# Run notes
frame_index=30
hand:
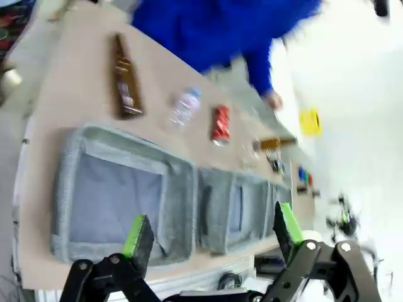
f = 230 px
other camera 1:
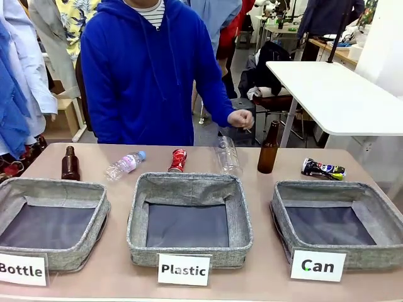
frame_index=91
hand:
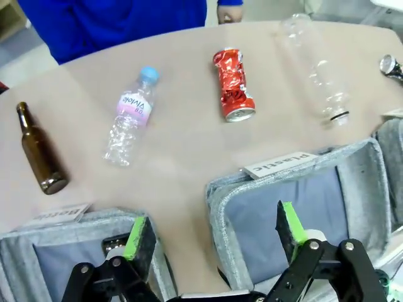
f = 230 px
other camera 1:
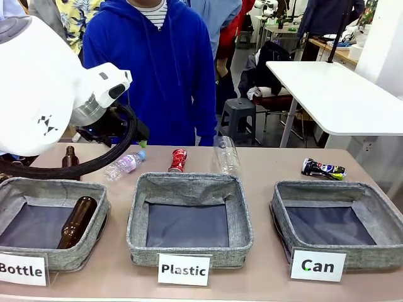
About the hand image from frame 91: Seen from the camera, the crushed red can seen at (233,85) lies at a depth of 1.2 feet.
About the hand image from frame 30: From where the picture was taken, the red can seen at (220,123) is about 2.3 feet away.
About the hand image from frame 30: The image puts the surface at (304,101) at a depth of 9.5 feet.
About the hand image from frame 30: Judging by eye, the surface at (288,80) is 6.2 feet from the camera.
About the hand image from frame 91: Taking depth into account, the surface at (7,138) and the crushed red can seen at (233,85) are 1.5 feet apart.
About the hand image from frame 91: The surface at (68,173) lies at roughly 1.2 feet from the camera.
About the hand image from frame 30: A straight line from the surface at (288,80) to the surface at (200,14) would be 5.2 feet long.
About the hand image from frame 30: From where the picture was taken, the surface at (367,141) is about 9.0 feet away.
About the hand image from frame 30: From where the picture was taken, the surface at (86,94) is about 1.3 feet away.
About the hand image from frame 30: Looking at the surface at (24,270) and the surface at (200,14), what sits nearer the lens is the surface at (24,270).
